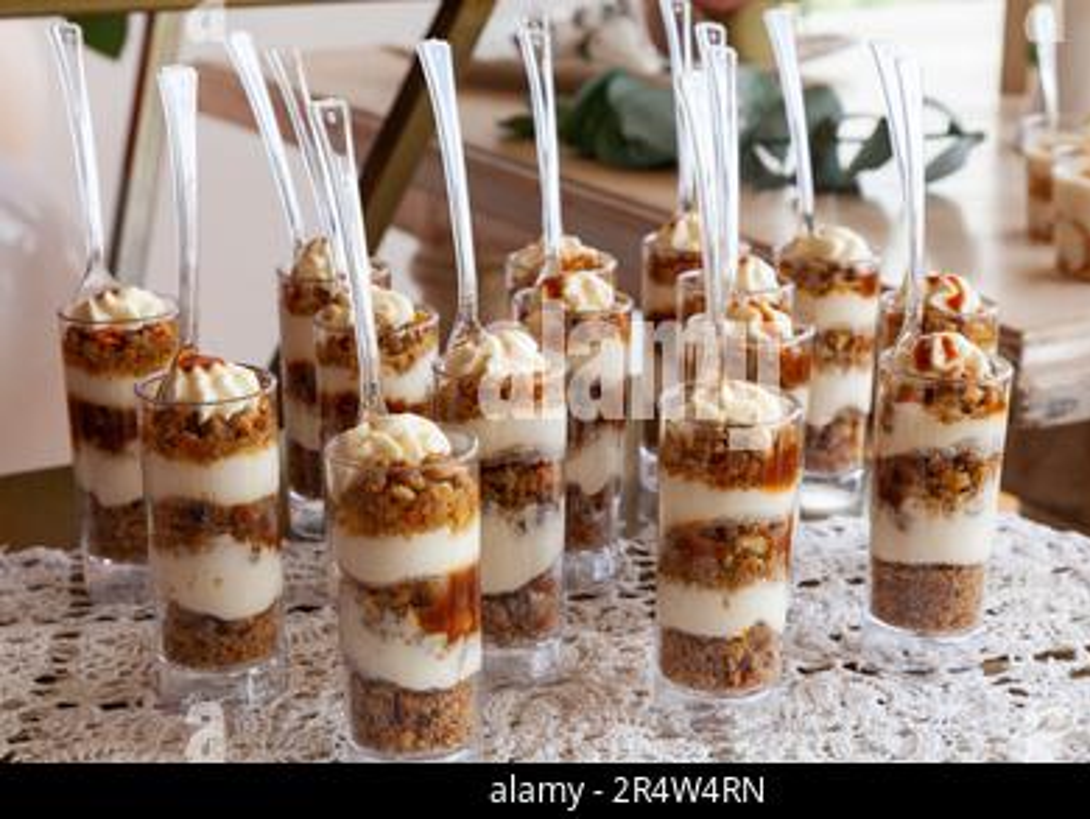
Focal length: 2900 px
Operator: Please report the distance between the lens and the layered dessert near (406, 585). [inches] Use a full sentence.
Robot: The z-distance from the camera to the layered dessert near (406, 585) is 31.7 in.
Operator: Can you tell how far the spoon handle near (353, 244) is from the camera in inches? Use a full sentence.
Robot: From the viewpoint of this photo, the spoon handle near (353, 244) is 32.2 in away.
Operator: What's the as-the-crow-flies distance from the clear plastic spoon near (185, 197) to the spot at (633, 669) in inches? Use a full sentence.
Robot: A straight line from the clear plastic spoon near (185, 197) to the spot at (633, 669) would be 7.9 in long.
